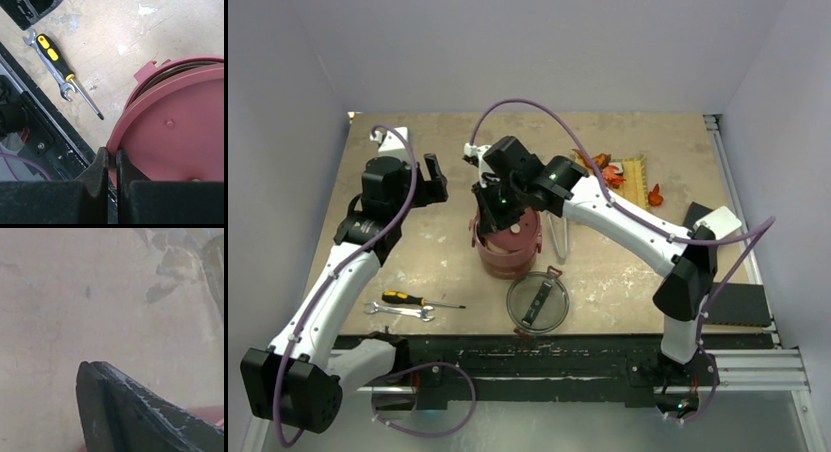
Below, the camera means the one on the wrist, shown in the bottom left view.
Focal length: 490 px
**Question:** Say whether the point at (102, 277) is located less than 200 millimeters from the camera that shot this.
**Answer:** no

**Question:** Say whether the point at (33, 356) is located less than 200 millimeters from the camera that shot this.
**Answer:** no

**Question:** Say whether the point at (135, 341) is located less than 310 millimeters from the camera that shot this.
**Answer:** no

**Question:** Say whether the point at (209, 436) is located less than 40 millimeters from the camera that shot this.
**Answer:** no

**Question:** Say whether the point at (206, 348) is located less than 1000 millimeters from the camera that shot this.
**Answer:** yes

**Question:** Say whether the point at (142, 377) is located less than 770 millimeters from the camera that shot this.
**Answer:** yes

